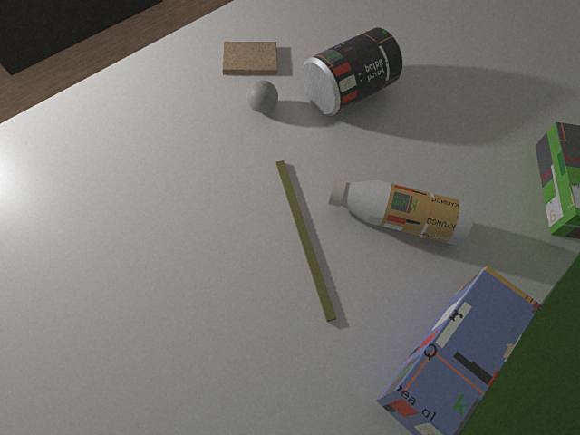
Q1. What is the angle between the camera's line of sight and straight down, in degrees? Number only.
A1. 30

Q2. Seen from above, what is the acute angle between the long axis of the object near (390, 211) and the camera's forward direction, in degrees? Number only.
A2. 79

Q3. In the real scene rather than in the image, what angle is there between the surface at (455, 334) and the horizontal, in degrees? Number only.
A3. 0

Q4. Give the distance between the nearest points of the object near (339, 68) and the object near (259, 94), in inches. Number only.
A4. 1.4

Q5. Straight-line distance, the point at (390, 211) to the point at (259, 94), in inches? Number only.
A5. 8.4

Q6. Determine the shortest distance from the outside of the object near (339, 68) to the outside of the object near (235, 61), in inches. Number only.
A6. 1.9

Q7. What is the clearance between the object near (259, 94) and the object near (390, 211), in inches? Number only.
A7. 5.2

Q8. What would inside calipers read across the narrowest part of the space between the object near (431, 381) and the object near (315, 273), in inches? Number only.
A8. 2.9

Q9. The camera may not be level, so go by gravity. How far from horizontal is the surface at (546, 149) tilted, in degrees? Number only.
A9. 90

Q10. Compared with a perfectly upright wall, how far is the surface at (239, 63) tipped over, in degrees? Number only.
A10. 90

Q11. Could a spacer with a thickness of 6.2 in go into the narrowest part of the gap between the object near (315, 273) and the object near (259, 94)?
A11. no

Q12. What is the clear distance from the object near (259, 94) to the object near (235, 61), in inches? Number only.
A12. 1.6

